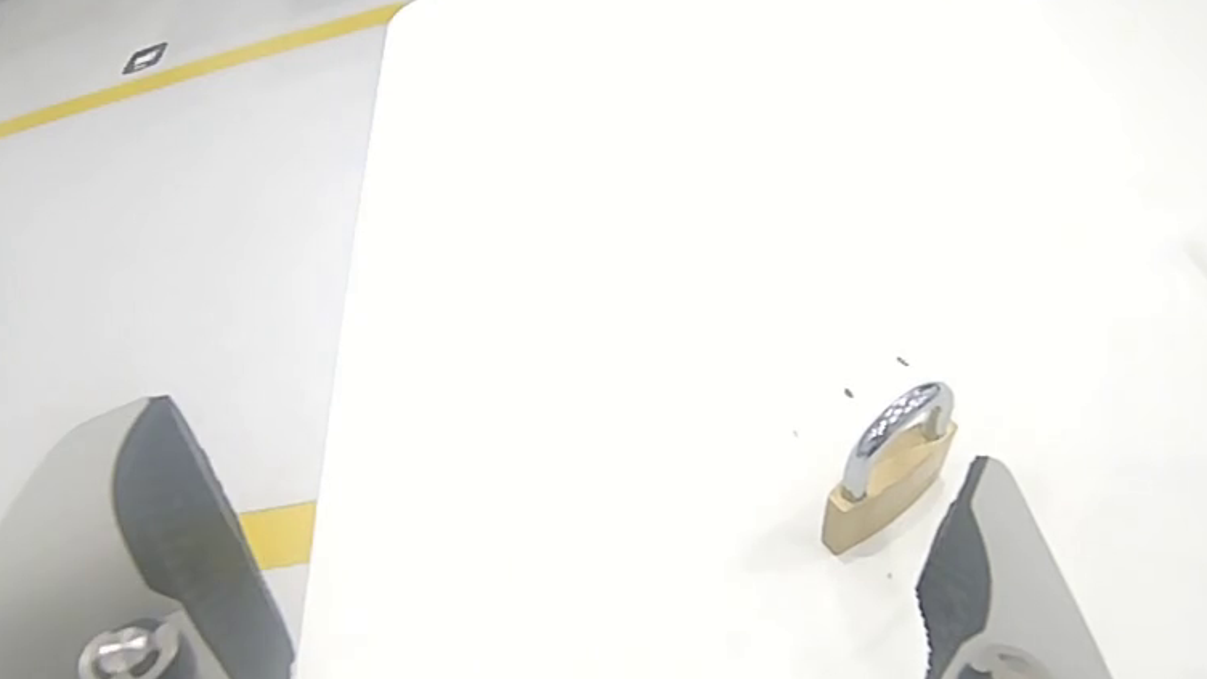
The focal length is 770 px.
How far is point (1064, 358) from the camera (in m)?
0.259
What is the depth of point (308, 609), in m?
0.272
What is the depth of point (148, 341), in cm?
143.9
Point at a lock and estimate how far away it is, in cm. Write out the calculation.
Position in the image: (899, 455)
Endpoints: (822, 532), (953, 401)
Size in pixels = sqrt((953 - 822)**2 + (532 - 401)**2) = 185 px
True size ~ 5.1 cm
Distance from the camera = focal length * true size / size in pixels = 770 * 5.1 / 185 = 21.2 cm
